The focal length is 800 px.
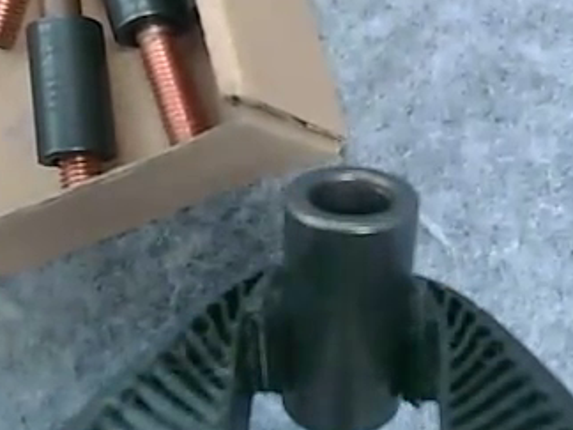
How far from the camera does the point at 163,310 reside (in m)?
0.20

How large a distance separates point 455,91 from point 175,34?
2.66 inches

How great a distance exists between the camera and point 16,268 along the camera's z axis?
0.687 ft

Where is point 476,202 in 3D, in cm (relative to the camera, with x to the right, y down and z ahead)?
(4.1, -0.2, 16.9)

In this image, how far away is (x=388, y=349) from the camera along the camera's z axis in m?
0.12

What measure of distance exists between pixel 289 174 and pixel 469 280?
0.162 feet

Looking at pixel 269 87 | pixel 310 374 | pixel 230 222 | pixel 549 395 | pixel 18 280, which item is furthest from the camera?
pixel 18 280

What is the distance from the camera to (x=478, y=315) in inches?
4.48

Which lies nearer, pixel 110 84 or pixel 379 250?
pixel 379 250

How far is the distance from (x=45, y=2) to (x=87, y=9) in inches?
0.55

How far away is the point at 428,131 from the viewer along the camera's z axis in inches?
6.85

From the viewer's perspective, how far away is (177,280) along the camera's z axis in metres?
0.20

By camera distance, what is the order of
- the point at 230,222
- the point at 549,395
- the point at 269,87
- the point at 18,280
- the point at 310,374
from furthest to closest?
the point at 18,280 → the point at 230,222 → the point at 269,87 → the point at 310,374 → the point at 549,395

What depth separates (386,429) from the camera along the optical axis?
0.17 meters

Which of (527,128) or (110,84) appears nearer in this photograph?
(527,128)

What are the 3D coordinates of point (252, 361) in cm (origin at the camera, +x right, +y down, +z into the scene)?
(-0.5, 2.0, 11.4)

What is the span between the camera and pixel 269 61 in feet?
0.49

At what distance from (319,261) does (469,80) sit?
80 mm

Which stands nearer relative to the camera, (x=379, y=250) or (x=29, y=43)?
(x=379, y=250)

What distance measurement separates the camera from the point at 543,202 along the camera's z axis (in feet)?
0.53

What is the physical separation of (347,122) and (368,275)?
0.08m

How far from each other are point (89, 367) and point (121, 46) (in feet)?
0.26

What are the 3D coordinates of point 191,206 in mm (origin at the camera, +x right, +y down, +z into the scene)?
(-23, -2, 198)
